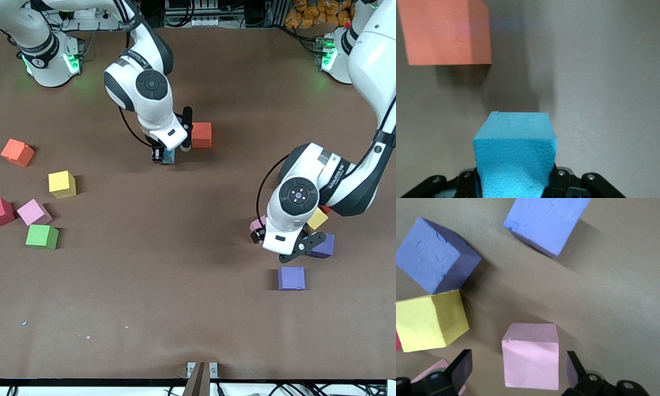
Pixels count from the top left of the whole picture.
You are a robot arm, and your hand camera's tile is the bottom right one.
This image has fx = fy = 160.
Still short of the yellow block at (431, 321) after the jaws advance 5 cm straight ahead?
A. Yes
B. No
B. No
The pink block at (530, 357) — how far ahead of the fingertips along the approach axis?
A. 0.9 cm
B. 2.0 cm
A. 0.9 cm
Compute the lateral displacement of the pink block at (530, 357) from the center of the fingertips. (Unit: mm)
12 mm right
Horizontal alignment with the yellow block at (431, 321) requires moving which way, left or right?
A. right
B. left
B. left
